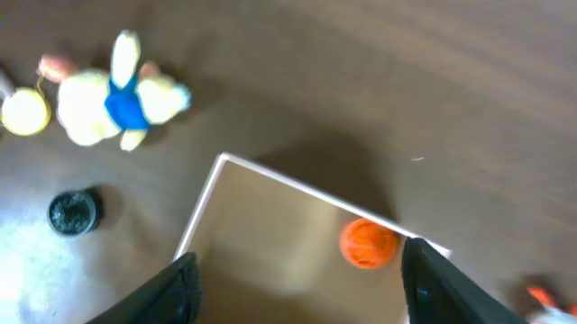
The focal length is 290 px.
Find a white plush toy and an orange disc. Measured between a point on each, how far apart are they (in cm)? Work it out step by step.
White plush toy: at (123, 102), depth ≈ 28.5 cm
Orange disc: at (367, 238), depth ≈ 29.6 cm
Difference in the image plane ≈ 27.8 cm
Depth difference = 29.6 - 28.5 = 1.1 cm
Straight-line distance = √(difference in the image plane² + depth difference²) = √(27.8² + 1.1²) = 27.8 cm
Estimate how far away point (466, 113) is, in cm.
31.8
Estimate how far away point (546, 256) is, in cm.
30.6
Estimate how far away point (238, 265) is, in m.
0.324
